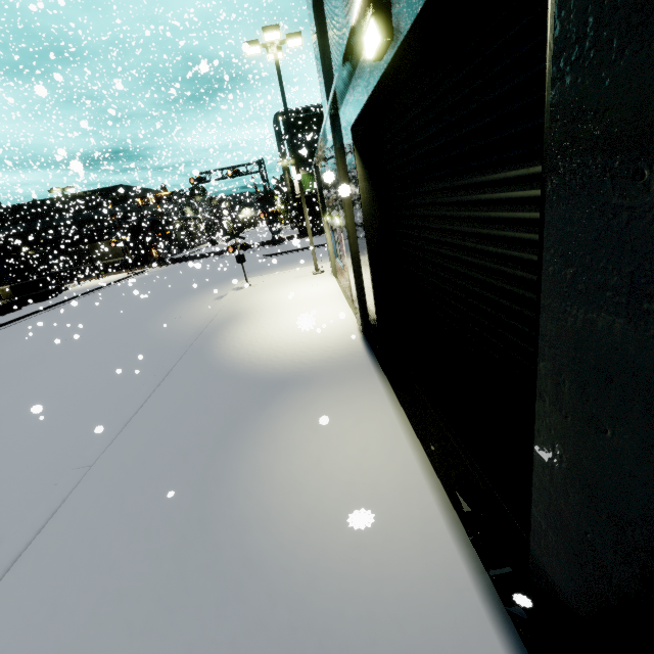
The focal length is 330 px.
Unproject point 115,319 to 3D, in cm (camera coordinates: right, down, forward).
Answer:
(-1083, -39, 1678)

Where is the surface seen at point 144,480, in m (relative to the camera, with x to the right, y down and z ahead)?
(-2.61, 2.20, 4.67)

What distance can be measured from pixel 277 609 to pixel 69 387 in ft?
30.7

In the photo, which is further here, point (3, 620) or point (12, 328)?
point (12, 328)

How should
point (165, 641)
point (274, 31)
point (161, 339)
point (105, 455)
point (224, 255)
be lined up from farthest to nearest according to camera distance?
point (224, 255), point (274, 31), point (161, 339), point (105, 455), point (165, 641)

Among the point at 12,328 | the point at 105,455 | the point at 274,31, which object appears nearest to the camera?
the point at 105,455

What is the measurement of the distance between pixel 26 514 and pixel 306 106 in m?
50.9

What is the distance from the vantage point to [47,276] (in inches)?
1714

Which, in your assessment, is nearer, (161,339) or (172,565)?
(172,565)

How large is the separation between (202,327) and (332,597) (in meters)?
9.87

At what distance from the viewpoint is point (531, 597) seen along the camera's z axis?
2.45 m

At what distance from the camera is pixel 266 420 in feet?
18.1

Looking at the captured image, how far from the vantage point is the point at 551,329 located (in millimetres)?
1674

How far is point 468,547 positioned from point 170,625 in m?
2.76

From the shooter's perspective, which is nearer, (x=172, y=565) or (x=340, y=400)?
(x=172, y=565)

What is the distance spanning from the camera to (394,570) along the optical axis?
296cm

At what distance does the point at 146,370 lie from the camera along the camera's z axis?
9.38 m

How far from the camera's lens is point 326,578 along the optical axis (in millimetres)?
3002

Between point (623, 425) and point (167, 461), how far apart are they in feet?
17.8

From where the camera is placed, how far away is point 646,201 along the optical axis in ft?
3.59

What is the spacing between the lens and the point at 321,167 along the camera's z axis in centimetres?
1298

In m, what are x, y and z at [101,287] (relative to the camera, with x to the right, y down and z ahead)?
(-21.15, -3.69, 30.69)

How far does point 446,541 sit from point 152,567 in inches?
118
